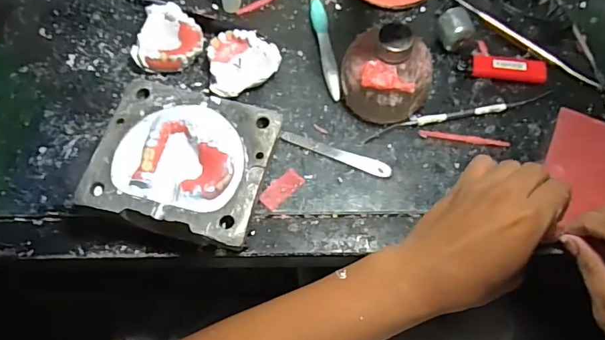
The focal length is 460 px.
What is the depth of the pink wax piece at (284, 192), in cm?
38.0
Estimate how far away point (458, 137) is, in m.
0.405
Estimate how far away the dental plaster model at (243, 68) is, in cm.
41.4
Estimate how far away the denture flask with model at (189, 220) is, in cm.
36.3
